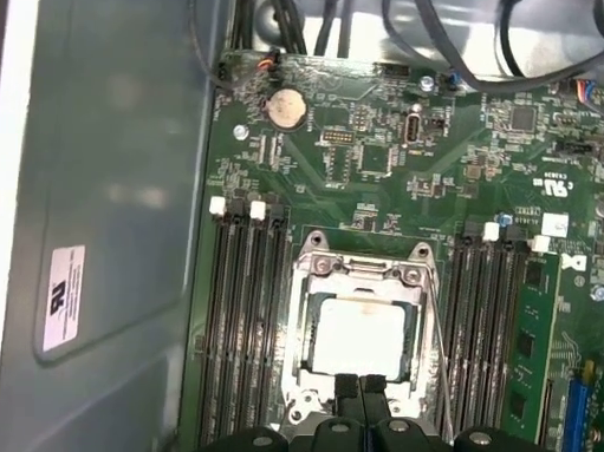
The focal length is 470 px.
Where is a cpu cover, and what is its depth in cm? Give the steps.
Position in the image: (310, 281)
Opposite edges: (288, 325), (434, 327)
Span in pixels = √((434 - 288)² + (327 - 325)²) = 146 px
True span ≈ 7.5 cm
Distance from the camera = focal length × true span / span in pixels = 470 × 7.5 / 146 = 24.1 cm
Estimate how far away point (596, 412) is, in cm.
22.0
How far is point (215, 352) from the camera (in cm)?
24.7
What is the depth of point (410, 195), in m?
0.24
